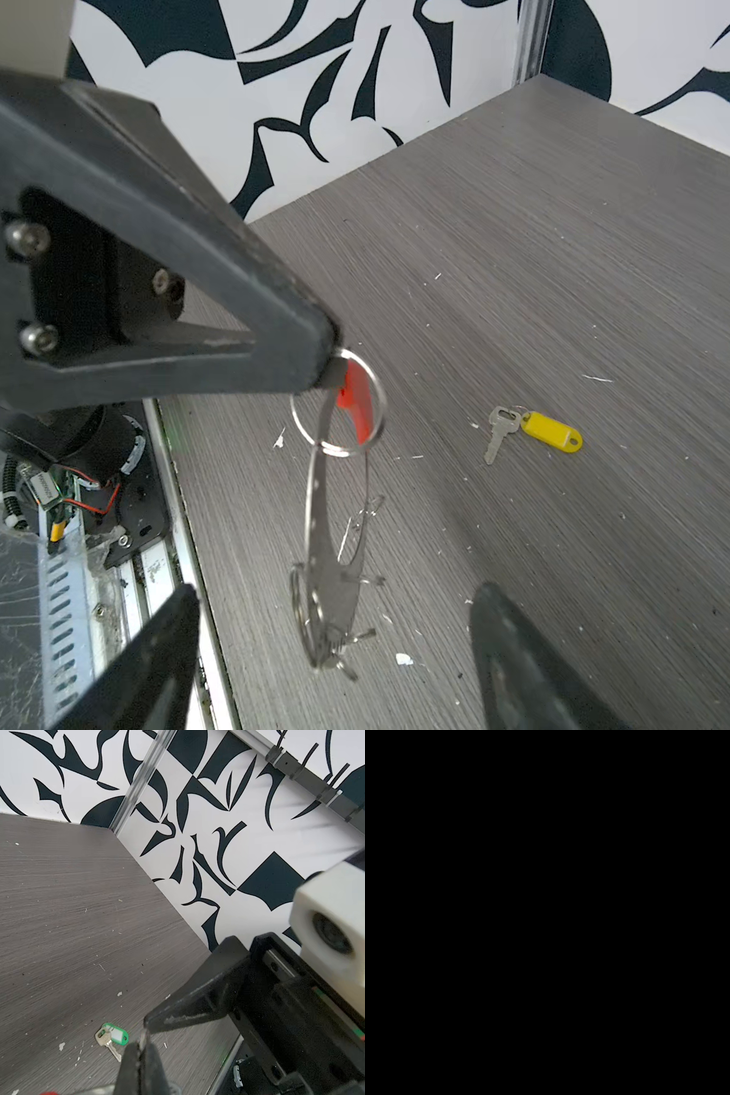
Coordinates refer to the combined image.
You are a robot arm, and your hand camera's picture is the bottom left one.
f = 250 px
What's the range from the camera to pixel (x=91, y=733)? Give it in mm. 628 mm
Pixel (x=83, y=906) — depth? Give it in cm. 52.8 cm
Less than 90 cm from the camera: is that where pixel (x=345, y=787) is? yes
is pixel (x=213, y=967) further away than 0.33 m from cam no
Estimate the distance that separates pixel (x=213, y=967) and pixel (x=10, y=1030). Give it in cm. 28.8 cm
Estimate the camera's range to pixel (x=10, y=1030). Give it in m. 0.287 m
